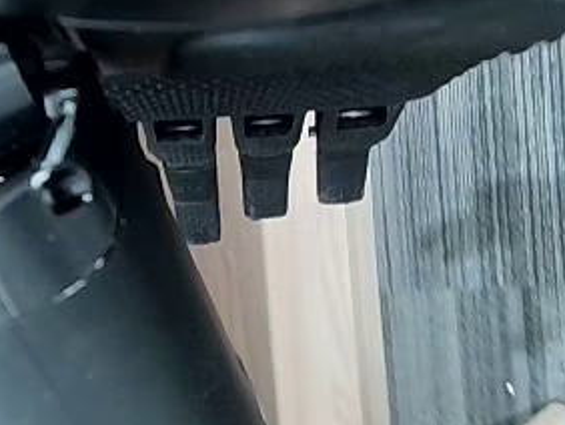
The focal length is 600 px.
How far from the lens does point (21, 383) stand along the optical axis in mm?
60

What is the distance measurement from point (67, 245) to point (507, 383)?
644 millimetres

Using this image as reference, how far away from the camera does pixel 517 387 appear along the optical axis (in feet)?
2.058

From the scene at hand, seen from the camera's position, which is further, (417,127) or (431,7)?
(417,127)

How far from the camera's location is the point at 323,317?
649 mm

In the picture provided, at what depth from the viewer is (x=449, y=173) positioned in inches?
26.47

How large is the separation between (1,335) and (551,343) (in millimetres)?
634

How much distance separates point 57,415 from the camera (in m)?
0.062

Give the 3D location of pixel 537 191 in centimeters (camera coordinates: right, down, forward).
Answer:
(23.8, -1.7, 62.9)

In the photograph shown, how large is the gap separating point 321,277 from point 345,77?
23.22 inches

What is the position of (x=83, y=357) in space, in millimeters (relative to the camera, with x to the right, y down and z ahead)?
(-21, 16, 62)

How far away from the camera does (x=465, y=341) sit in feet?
2.143

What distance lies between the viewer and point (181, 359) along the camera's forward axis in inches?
2.77

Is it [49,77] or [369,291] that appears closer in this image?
[49,77]

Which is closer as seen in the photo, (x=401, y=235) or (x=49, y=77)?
(x=49, y=77)

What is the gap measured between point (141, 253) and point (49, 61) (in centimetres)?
2.2

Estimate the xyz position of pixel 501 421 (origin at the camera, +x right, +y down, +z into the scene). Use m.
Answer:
(0.216, 0.211, 0.631)

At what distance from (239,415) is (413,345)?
0.629 m

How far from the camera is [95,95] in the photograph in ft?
0.207

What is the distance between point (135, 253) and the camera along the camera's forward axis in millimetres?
66

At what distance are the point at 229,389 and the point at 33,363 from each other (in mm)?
27
